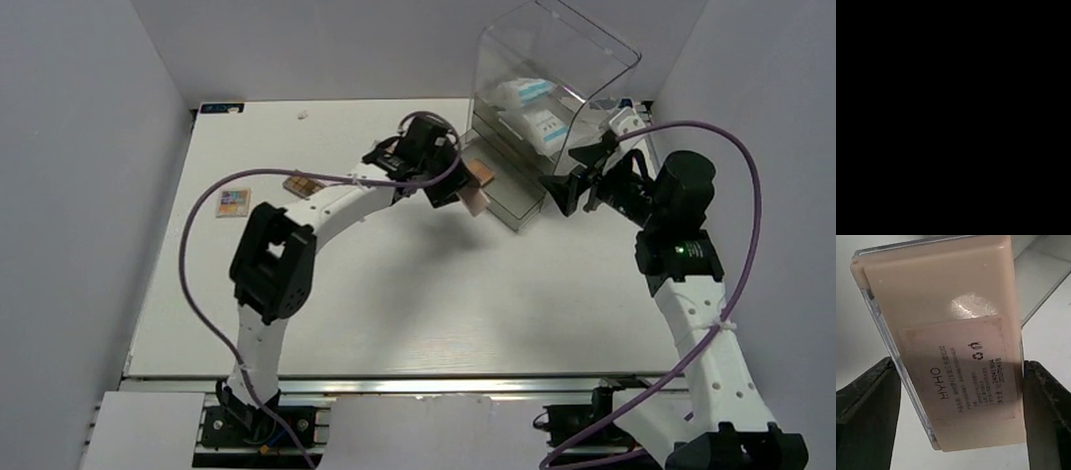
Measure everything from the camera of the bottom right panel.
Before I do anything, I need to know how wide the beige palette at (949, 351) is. 45 millimetres
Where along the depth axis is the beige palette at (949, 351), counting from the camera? 134 millimetres
